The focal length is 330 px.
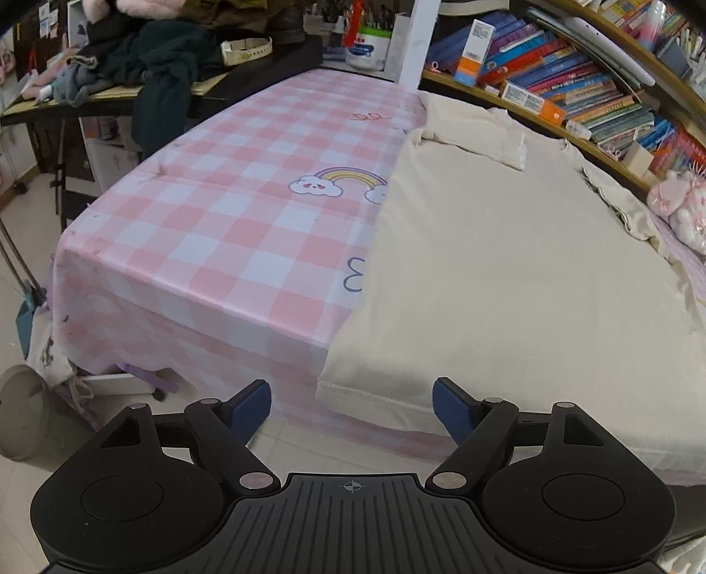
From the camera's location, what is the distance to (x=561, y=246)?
27.1 centimetres

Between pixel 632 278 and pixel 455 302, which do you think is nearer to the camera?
pixel 455 302

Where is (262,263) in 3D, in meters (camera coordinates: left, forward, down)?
(0.054, 0.190, -0.024)

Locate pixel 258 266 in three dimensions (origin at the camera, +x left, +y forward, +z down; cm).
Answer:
(5.6, 18.8, -2.2)

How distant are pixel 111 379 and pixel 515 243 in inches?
35.18

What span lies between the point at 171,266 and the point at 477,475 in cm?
18.8

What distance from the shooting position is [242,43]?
396 mm

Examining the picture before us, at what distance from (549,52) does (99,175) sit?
4.873ft

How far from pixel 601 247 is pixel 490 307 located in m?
0.23

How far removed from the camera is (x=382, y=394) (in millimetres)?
165

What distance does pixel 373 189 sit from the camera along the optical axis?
261mm

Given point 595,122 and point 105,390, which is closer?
point 595,122

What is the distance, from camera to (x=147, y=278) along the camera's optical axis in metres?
0.17

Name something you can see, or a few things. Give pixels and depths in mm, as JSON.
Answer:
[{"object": "cream shirt", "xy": [507, 283], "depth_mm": 219}, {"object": "desk", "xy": [212, 247], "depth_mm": 191}, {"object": "bookshelf", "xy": [573, 84], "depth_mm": 468}]

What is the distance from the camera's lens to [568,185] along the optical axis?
384 millimetres

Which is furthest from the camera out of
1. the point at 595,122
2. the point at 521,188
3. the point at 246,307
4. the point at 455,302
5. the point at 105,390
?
the point at 105,390

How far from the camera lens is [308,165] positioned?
269 millimetres

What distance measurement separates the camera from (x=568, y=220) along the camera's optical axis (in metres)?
0.31
